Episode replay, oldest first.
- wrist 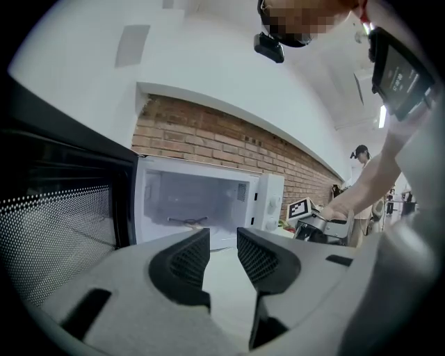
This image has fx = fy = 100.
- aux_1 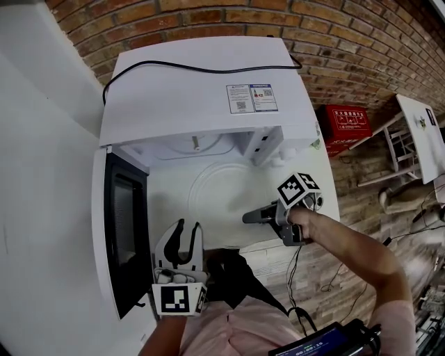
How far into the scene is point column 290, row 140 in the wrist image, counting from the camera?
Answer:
87.3 centimeters
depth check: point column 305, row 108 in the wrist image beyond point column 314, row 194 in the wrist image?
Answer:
no
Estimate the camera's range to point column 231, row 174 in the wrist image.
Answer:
28.4 centimeters
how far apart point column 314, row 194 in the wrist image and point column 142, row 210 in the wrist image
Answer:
197.4 centimeters
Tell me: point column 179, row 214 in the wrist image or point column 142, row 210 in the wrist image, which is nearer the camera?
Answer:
point column 142, row 210 in the wrist image
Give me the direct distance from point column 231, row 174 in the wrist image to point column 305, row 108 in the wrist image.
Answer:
151.3 centimeters
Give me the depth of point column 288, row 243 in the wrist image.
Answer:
6.8 centimeters
